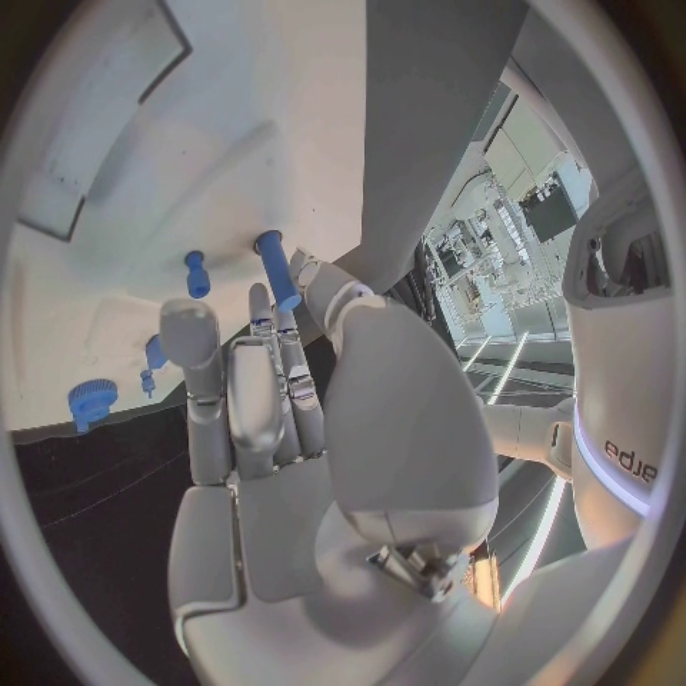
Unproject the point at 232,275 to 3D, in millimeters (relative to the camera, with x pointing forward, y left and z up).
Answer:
(132, 80, 41)

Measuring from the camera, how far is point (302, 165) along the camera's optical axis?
9.2 centimetres

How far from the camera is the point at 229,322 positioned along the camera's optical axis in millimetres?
193

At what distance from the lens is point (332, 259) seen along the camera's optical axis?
0.722ft

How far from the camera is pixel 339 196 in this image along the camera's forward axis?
5.22 inches

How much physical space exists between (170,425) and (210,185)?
91.6 centimetres

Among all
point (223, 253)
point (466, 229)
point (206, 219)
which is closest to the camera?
point (206, 219)

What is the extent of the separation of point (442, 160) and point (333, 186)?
13.0 cm

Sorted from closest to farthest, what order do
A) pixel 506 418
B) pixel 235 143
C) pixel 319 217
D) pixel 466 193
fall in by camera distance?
pixel 235 143, pixel 319 217, pixel 506 418, pixel 466 193

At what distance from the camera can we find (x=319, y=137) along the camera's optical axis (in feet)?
0.269

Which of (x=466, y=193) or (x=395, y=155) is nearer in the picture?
(x=395, y=155)

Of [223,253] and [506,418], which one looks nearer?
[223,253]

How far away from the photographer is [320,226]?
0.502 ft

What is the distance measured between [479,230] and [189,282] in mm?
3767

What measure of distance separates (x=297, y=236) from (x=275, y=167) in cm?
6.2

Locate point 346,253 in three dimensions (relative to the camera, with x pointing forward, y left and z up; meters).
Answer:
(0.228, -0.012, 0.087)

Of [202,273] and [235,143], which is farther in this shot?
[202,273]

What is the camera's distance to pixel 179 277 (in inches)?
3.84

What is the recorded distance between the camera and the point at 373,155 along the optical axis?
111mm

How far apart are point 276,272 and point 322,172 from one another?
5.9 centimetres

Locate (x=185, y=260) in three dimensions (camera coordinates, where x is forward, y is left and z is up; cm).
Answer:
(9.1, 9.1, 3.9)

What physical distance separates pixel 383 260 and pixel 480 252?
11.616ft

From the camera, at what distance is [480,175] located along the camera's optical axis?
64.80 inches
